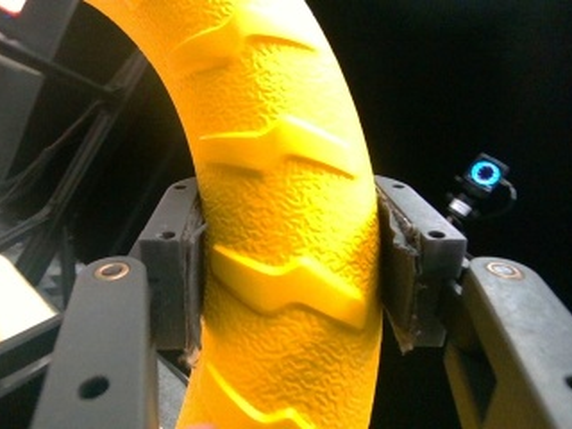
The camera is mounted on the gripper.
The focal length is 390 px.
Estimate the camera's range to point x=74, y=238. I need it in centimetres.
The camera is 143.8 centimetres from point x=74, y=238.
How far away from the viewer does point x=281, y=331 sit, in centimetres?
Estimated at 8.0 centimetres.
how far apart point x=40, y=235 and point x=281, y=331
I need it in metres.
Close to 1.546 metres.
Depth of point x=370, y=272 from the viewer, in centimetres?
8.8 centimetres from the camera.
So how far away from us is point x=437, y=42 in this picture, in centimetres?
It's about 99.7 centimetres away.
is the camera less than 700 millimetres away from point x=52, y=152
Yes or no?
no
